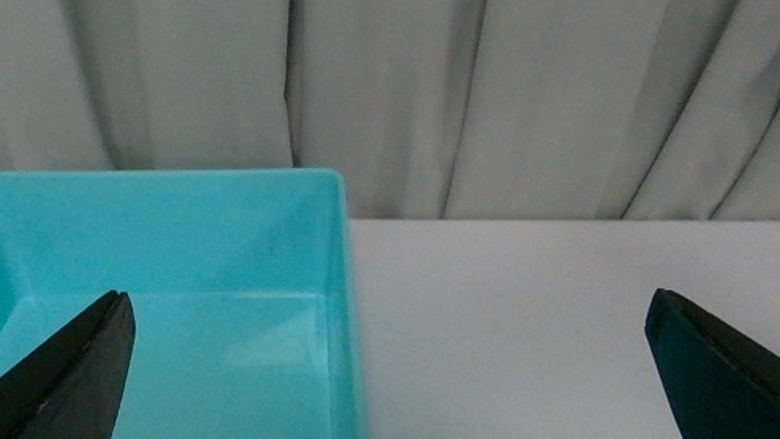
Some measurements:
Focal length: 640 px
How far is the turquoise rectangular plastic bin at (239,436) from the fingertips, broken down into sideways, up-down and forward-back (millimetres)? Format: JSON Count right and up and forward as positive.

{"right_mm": -56, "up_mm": -245, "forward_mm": 157}

